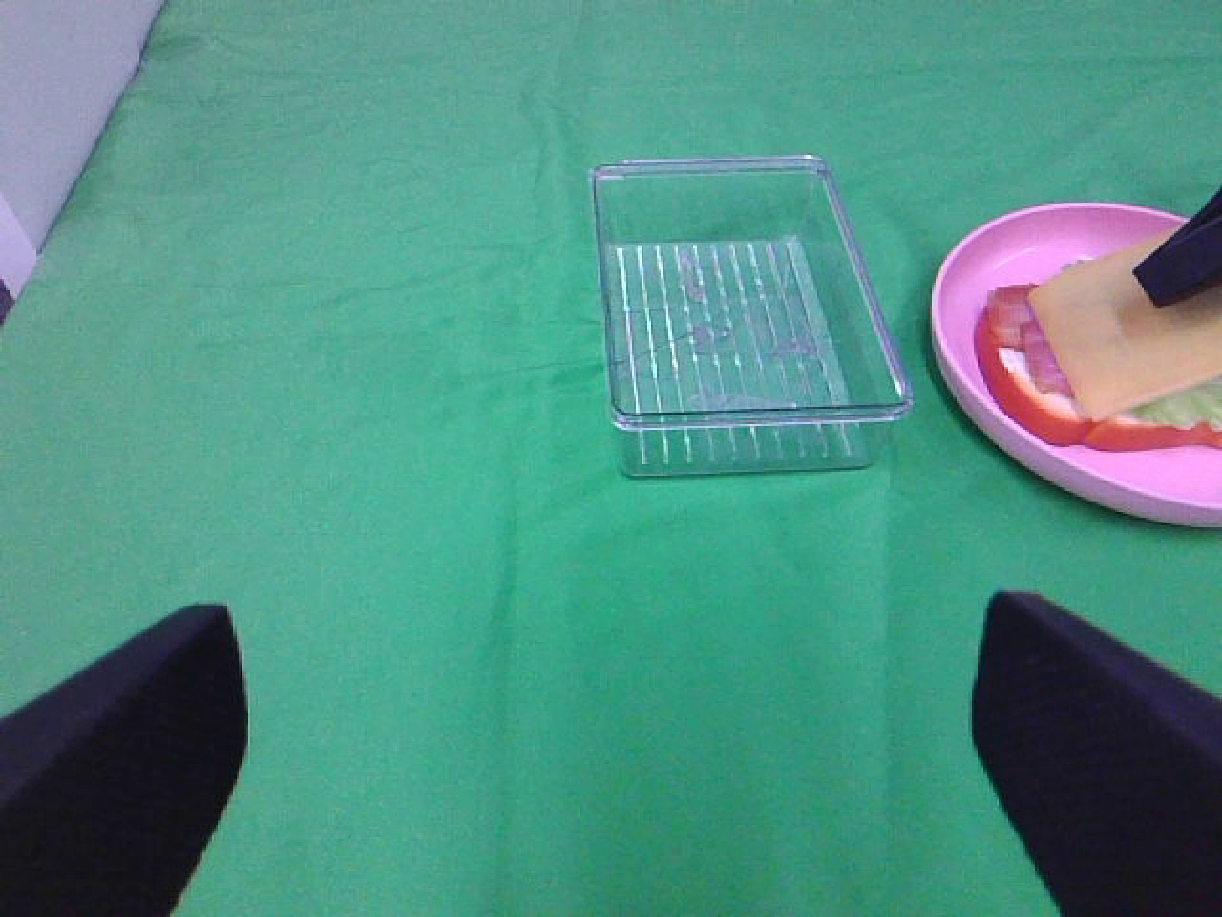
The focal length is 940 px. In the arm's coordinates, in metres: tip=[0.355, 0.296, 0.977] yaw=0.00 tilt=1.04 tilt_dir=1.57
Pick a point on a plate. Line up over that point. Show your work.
Plate: pixel (1165, 486)
Going straight down, the gripper lands: below the image
Gap right in the image ≈ 0.264 m
Gap up in the image ≈ 0.198 m
Image right, in the arm's axes = (cos(yaw), sin(yaw)) = (cos(0.00), sin(0.00)) = (1.000, 0.000)
Image up, in the arm's axes = (-sin(yaw), cos(yaw)) = (0.000, 1.000)
Move = gap right × image right + gap up × image up = 0.264 × (1.000, 0.000) + 0.198 × (0.000, 1.000) = (0.264, 0.198) m
Goal = tip + move = (0.355, 0.296) + (0.264, 0.198) = (0.619, 0.494) m
Distance to move = √(0.264² + 0.198²) = 0.330 m
Lined up already (within 0.02 m)? 0.330 ≥ 0.02, so no
